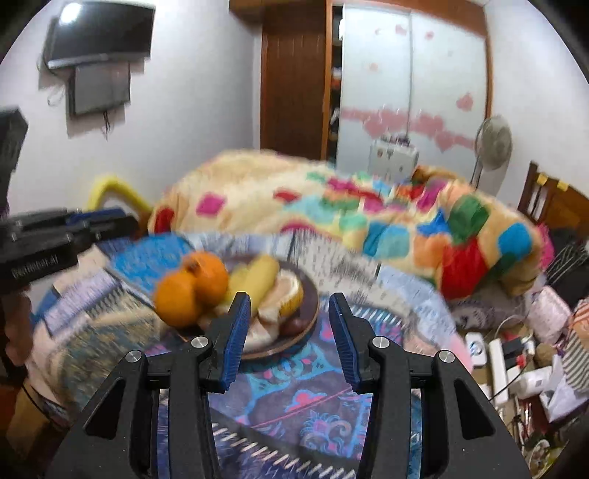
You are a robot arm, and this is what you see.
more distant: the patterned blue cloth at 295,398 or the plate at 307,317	plate
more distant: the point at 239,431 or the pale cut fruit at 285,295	pale cut fruit at 285,295
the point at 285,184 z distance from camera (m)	0.768
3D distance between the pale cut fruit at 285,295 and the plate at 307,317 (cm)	4.4
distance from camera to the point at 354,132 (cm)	179.4
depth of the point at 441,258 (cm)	46.1
